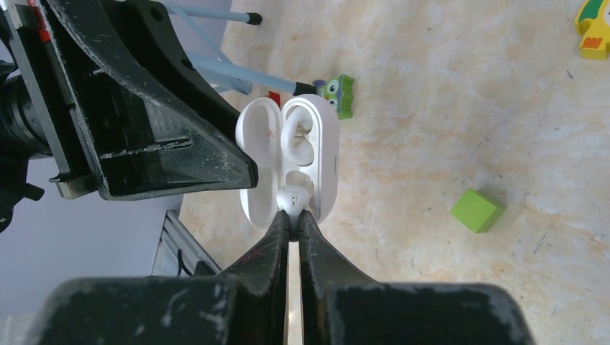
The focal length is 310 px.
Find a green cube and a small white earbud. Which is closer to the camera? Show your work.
Green cube: pixel (477, 212), depth ≈ 23.3 cm
Small white earbud: pixel (293, 197), depth ≈ 14.1 cm
Depths: 14.1 < 23.3
Closer: small white earbud
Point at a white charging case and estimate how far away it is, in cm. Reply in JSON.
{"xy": [261, 121], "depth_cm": 14.1}
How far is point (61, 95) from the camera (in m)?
0.150
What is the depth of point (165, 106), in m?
0.138
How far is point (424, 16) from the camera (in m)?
0.312
